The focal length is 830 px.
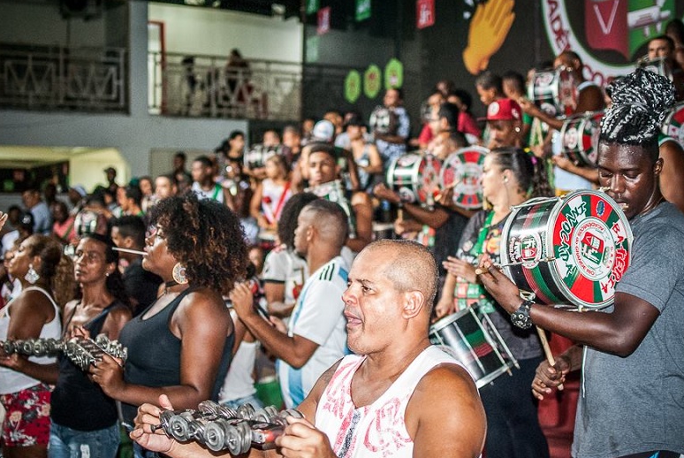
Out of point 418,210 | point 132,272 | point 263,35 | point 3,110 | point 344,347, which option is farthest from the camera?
point 263,35

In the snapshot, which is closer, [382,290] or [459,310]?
[382,290]

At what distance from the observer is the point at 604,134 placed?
10.4 ft

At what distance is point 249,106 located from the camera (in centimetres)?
1778

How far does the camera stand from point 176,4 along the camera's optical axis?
1886cm

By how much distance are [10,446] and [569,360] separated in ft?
10.2

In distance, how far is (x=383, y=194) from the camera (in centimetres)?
688

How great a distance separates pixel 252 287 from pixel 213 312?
1033 millimetres

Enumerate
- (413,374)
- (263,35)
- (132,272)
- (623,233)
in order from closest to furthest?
(413,374), (623,233), (132,272), (263,35)

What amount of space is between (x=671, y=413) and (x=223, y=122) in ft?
49.2

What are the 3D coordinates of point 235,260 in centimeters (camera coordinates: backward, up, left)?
(-380, -14, 49)

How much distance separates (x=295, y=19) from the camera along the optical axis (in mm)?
20306

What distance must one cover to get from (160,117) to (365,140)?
7.50m

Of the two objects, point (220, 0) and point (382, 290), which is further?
point (220, 0)

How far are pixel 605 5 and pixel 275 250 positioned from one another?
4631 millimetres

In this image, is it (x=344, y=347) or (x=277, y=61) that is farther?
(x=277, y=61)

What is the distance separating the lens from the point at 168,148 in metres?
17.0

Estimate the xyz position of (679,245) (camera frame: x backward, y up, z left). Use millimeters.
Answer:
(-2921, -58, -1188)

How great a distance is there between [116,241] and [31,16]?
15.1 meters

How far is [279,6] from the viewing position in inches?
771

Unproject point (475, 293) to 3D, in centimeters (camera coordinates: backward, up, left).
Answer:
(-477, -37, -76)

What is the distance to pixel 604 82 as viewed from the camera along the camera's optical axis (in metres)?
8.47

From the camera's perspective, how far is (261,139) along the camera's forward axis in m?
17.6
